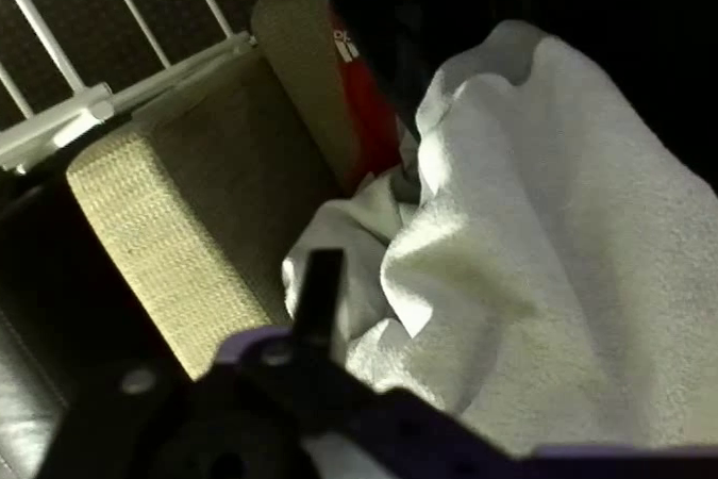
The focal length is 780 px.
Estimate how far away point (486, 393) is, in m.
0.359
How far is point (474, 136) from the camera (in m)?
0.470
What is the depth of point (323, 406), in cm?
10.1
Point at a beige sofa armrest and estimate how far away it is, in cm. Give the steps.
Location: (201, 184)
Edges: (152, 102), (284, 311)
Apparent size = √((284 - 152)² + (311 - 102)²) = 247 px
Physical size ≈ 21.3 cm
Distance from the camera = focal length × physical size / apparent size = 780 × 21.3 / 247 = 67.3 cm
